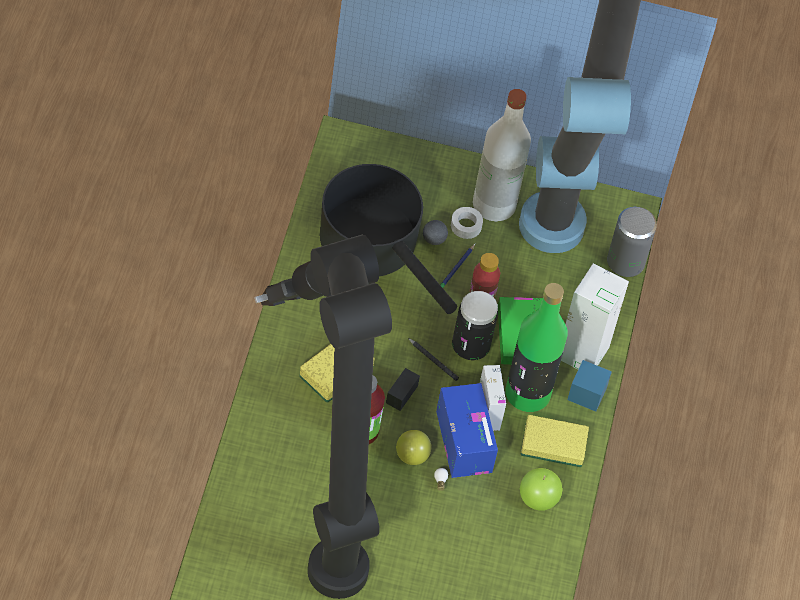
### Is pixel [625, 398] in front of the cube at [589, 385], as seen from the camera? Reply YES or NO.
NO

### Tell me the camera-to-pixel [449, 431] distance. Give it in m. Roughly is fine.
about 4.3 m

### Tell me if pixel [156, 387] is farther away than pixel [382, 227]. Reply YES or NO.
YES

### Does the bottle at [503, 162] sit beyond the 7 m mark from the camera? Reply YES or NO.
NO

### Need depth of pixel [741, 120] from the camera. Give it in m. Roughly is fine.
about 6.0 m

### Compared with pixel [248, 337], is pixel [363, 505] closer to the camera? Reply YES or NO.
YES

